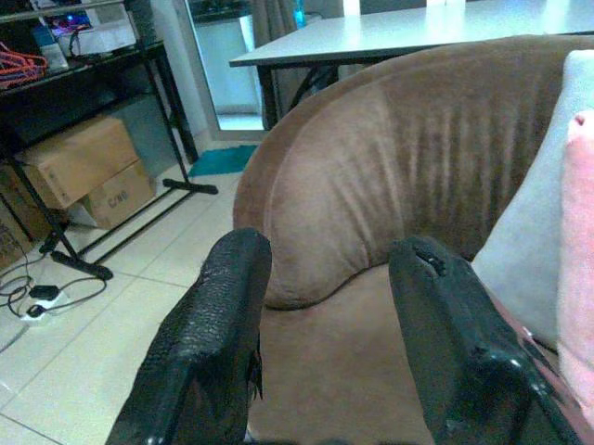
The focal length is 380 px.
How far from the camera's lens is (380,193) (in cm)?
66.9

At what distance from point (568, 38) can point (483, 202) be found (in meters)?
0.287

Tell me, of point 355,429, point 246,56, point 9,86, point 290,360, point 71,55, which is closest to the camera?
point 355,429

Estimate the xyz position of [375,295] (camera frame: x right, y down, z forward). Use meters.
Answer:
(0.125, 0.127, 0.660)

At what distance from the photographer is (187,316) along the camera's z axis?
0.062 meters

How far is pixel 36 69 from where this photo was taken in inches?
44.76

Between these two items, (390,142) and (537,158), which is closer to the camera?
(537,158)

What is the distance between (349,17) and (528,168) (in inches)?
37.36

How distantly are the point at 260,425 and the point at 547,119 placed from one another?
620 mm

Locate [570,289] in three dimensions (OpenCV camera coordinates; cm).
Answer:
(27.2, 6.9, 38.7)

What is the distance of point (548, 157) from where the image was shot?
1.639 feet

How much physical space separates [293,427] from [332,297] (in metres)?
0.235

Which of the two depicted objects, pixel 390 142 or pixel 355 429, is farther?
pixel 390 142

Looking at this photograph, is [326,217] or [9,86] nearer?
[326,217]

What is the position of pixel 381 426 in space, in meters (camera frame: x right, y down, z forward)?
(0.096, 0.252, 0.464)

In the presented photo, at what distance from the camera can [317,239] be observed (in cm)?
62.7

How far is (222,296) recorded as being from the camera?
0.216 feet

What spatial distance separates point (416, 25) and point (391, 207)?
56.2cm

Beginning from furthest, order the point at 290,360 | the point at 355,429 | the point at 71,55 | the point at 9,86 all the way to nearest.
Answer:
the point at 71,55
the point at 9,86
the point at 290,360
the point at 355,429

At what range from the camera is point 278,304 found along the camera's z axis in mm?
647

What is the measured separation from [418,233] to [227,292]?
67.3cm

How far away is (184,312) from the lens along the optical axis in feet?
0.208

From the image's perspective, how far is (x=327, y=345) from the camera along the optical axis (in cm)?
57.9
